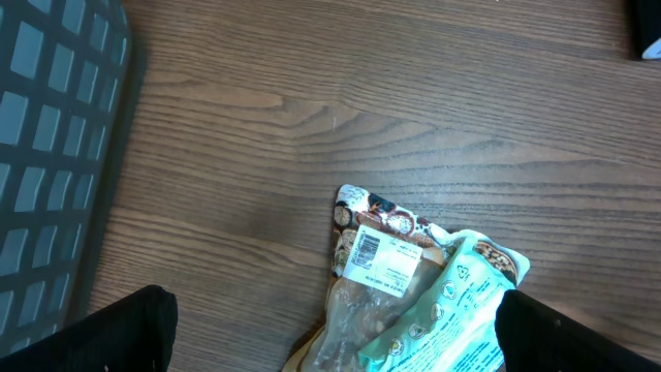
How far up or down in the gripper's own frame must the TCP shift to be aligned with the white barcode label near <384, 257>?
7.9 centimeters down.

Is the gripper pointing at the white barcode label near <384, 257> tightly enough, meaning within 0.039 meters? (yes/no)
no

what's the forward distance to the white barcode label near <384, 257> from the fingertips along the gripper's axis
12.3 centimeters.

